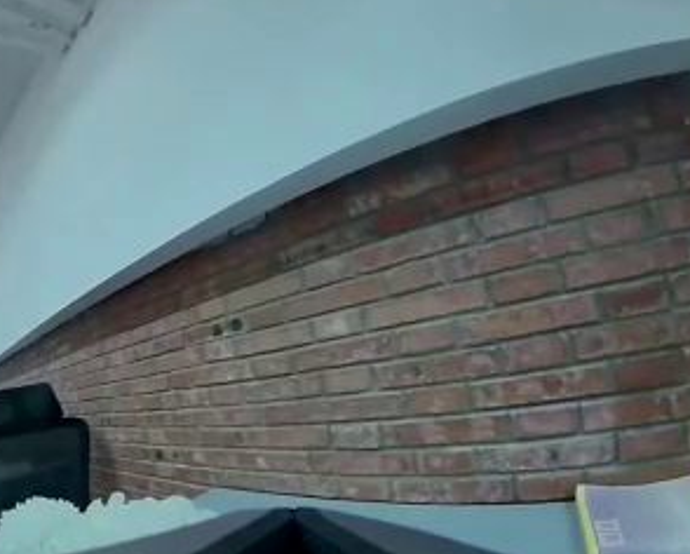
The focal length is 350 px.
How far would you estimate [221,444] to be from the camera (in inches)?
33.53

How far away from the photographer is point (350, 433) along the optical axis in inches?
27.31

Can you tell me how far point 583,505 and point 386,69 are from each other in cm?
77.9

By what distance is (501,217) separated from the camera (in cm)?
61.5

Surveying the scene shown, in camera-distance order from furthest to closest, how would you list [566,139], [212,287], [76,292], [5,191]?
1. [5,191]
2. [76,292]
3. [212,287]
4. [566,139]

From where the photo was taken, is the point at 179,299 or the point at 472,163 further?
the point at 179,299

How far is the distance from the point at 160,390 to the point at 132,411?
218 millimetres

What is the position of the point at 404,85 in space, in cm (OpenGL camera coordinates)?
(10.2, 31.7, -57.1)

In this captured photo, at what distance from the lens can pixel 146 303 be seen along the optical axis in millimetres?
1051

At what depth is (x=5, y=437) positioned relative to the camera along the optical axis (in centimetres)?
84.4

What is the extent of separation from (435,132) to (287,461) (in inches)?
29.76

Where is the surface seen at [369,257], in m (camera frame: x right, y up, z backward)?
(0.049, 0.041, -0.719)

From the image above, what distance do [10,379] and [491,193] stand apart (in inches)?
124.27

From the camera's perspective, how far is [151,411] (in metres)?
1.007

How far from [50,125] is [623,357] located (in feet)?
7.271

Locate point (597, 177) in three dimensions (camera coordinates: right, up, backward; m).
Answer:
(0.424, 0.178, -0.548)

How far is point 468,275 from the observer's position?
630mm

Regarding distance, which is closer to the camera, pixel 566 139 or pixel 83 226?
pixel 566 139

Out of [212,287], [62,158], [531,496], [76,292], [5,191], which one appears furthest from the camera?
[5,191]

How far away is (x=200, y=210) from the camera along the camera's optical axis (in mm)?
763

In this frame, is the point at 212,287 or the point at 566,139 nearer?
the point at 566,139

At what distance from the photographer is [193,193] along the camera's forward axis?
0.778m

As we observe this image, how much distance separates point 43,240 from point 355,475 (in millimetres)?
1590
